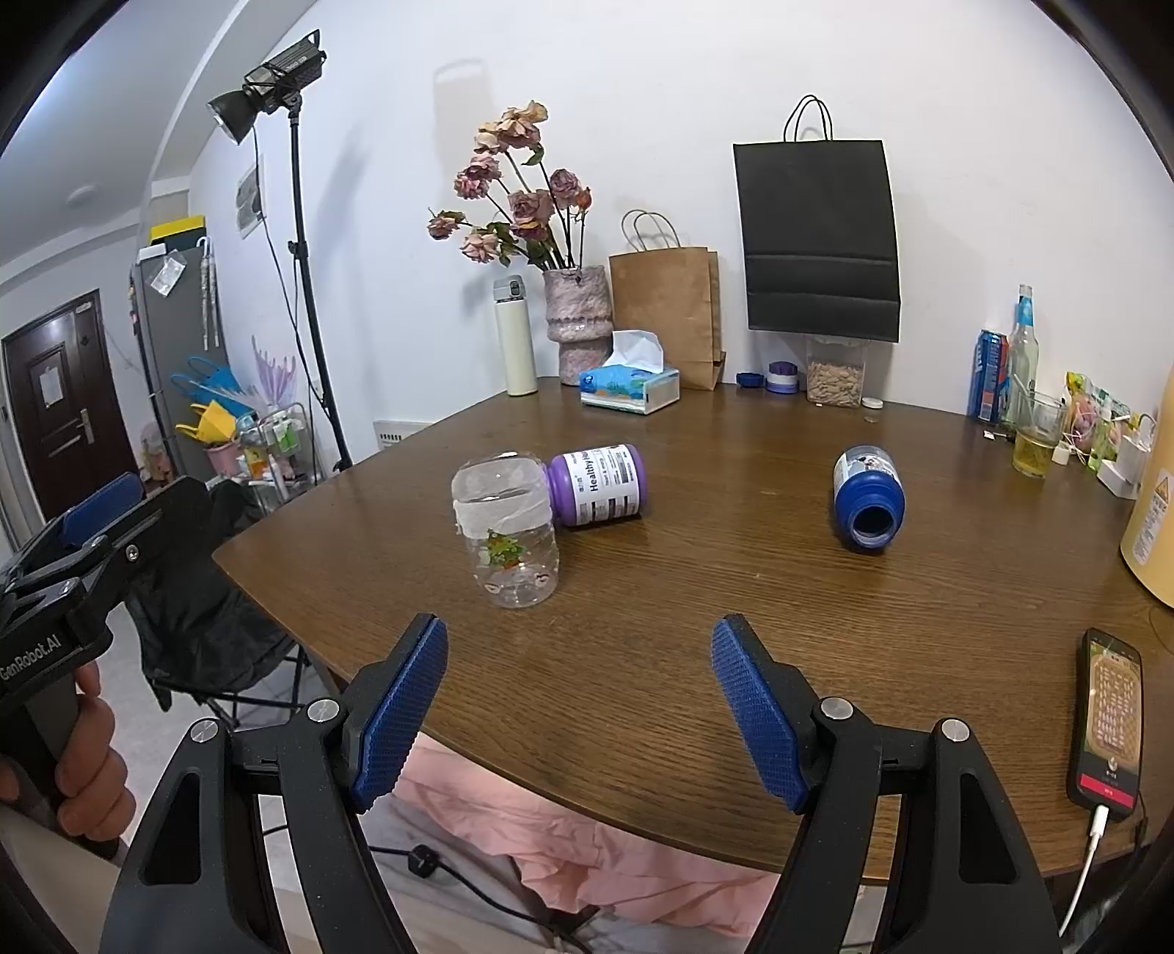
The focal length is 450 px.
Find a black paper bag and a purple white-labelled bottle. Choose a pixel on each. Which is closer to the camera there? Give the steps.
Black paper bag: at (819, 239), depth ≈ 52.4 cm
Purple white-labelled bottle: at (599, 483), depth ≈ 36.7 cm
Compare the depths: 36.7 < 52.4
Answer: purple white-labelled bottle
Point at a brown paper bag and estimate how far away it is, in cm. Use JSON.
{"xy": [668, 309], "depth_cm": 76.1}
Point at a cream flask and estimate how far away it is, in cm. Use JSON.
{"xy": [515, 337], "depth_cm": 80.7}
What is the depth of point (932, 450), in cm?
47.2
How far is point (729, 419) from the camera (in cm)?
62.2
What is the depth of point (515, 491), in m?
0.27
